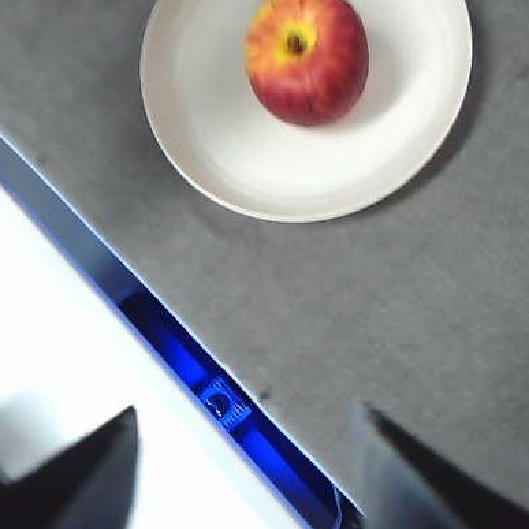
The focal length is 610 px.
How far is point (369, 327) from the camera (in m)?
0.371
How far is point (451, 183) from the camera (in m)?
0.374
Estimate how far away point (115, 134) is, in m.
0.413
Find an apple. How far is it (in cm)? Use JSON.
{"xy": [306, 48], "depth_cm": 33.3}
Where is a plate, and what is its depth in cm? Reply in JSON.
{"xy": [272, 170], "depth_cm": 38.8}
